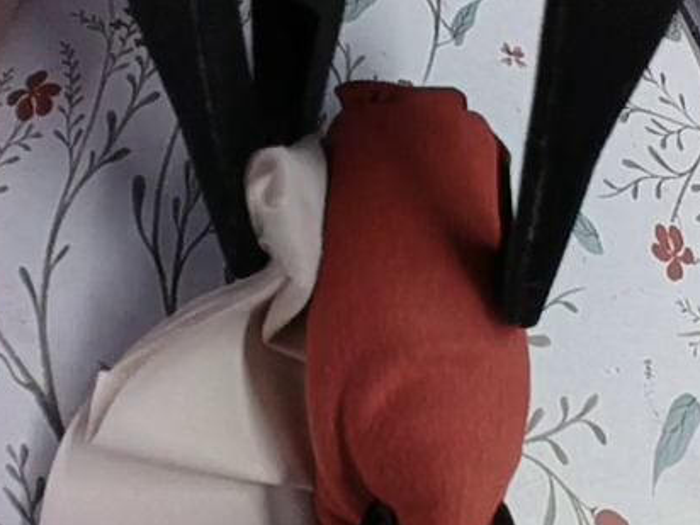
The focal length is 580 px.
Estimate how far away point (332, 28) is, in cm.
12.3
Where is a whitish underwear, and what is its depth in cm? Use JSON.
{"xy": [177, 473], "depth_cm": 9.4}
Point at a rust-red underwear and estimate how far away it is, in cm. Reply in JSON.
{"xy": [406, 396], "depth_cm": 8.4}
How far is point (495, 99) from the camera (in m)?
0.169
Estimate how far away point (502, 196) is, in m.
0.103
